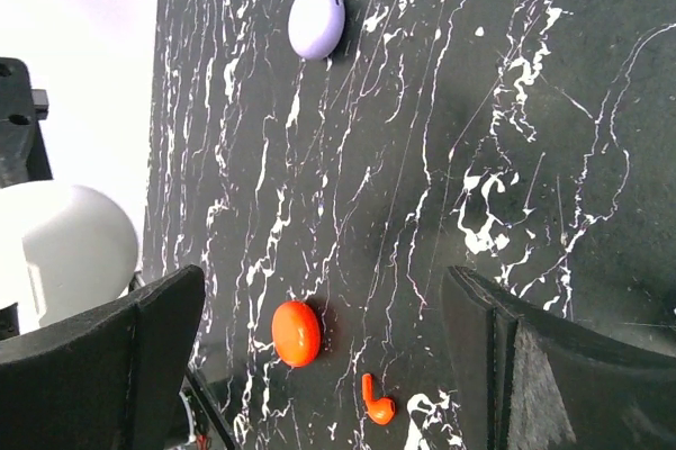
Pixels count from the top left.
Euclidean distance to the red earbud near (381, 410) from fingertips:
0.159 metres.
